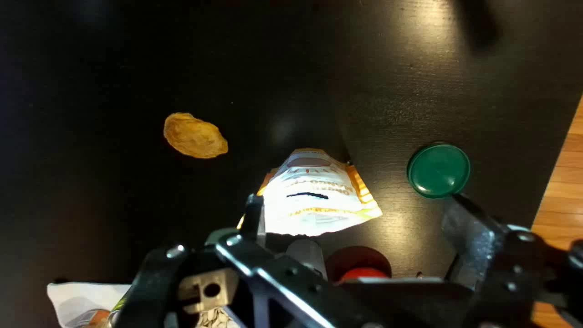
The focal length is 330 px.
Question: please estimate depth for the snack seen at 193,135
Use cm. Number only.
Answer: 48.6

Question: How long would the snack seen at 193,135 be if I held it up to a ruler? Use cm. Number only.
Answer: 9.7

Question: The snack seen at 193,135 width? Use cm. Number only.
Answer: 5.8

